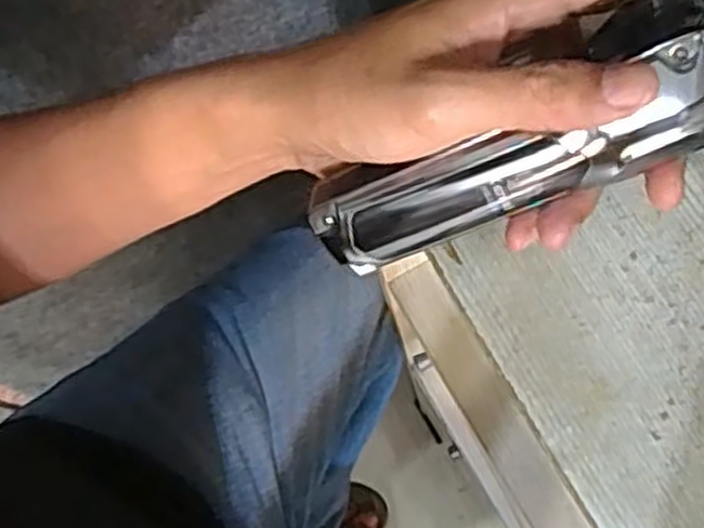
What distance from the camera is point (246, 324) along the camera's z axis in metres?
0.67

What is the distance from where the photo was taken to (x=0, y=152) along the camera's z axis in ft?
1.22

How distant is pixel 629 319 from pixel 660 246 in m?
0.03

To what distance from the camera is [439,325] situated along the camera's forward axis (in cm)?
60.7

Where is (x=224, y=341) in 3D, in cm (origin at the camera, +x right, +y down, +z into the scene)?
(-9.3, 5.7, 65.8)

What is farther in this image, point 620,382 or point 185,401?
point 185,401

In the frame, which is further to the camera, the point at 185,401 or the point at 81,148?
the point at 185,401

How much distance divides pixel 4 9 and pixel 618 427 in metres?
0.48

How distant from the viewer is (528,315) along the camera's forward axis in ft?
1.05

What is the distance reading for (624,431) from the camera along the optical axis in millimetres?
302

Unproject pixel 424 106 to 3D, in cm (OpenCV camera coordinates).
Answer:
(2.3, -5.0, 27.0)

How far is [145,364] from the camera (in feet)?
2.15

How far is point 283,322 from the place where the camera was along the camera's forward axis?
68.0 centimetres

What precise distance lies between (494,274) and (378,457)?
3.062 feet

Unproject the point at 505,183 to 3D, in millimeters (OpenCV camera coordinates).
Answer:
(54, -28, 295)

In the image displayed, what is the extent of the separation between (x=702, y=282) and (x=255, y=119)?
178mm

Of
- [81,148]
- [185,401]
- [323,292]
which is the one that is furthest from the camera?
[323,292]

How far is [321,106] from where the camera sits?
29.1 cm

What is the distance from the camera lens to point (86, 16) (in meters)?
0.61

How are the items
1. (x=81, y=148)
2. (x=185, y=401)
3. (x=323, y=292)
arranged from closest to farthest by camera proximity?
(x=81, y=148) < (x=185, y=401) < (x=323, y=292)

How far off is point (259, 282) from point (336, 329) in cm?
7.1

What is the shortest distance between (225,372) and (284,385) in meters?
0.05
